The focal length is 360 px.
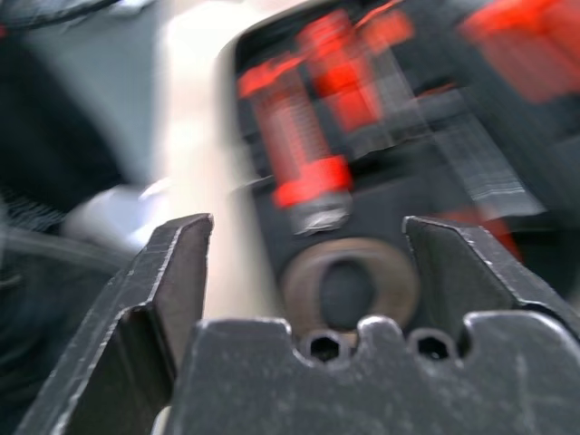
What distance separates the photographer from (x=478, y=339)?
0.166ft

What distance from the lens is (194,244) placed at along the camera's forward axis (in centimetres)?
8.4

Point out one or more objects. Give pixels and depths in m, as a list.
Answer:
- tape roll (349, 291): 0.173 m

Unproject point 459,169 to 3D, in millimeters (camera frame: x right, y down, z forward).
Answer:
(90, -23, 189)

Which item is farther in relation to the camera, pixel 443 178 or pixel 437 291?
pixel 443 178

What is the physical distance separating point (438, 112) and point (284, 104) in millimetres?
96

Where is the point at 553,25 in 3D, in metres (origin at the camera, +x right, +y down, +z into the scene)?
(0.154, -0.109, 0.209)

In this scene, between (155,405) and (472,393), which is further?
(155,405)

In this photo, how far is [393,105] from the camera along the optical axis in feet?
0.706

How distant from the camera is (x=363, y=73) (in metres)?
0.234

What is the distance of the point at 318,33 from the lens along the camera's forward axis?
263 millimetres

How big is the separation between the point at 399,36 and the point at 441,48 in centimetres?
3.2

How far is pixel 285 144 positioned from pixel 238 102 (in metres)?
0.057

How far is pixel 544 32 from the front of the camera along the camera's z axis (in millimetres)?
208

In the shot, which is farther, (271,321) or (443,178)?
(443,178)

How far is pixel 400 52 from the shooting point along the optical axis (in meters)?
0.233

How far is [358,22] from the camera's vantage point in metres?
0.260

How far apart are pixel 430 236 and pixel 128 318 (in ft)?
0.231
